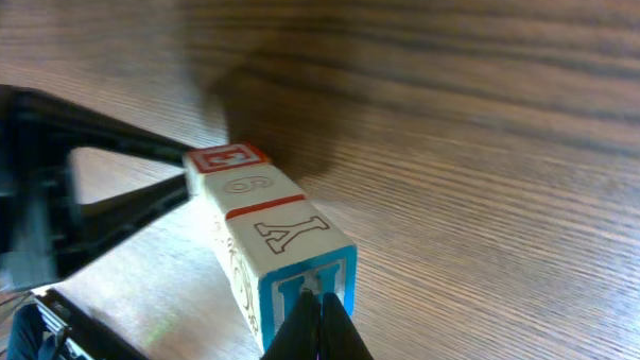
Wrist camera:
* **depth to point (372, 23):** 11.5cm
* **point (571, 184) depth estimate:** 10.1cm
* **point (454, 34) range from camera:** 10.4cm
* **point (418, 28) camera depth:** 10.8cm
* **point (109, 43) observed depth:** 20.0cm
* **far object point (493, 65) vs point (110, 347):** Point (110, 347)
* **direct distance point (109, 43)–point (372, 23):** 16.7cm
